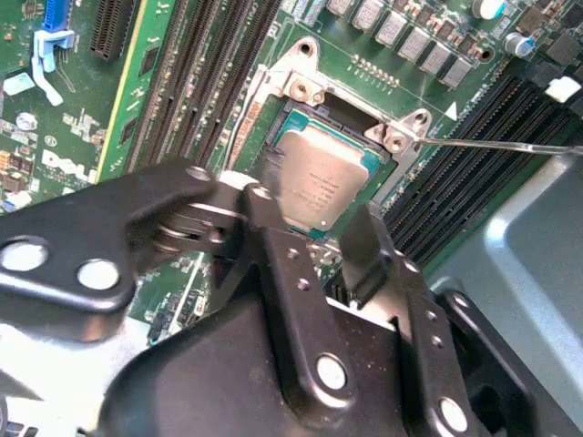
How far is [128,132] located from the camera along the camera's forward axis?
141 mm

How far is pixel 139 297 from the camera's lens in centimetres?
21.9

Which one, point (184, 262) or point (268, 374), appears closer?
point (268, 374)

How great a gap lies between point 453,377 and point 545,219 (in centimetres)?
11.8

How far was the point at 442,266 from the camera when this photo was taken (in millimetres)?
197

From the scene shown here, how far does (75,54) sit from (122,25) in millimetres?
27

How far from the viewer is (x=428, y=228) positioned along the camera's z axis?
0.182 metres

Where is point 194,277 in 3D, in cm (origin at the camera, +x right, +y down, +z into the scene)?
(-5.5, 3.5, 20.8)

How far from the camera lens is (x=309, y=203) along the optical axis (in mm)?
168

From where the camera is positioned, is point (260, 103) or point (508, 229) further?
point (508, 229)

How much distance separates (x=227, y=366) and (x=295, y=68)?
11.6 cm

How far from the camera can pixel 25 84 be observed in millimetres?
147

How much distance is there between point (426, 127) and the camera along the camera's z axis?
15.4 centimetres

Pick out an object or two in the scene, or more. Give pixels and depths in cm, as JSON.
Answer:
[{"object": "cpu", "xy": [319, 177], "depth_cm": 16.0}]

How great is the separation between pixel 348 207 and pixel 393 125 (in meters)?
0.046

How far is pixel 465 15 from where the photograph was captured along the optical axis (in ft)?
0.427

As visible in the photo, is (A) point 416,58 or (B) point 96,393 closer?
(B) point 96,393

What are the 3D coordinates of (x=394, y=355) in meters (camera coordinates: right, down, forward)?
(0.025, 0.033, 0.085)
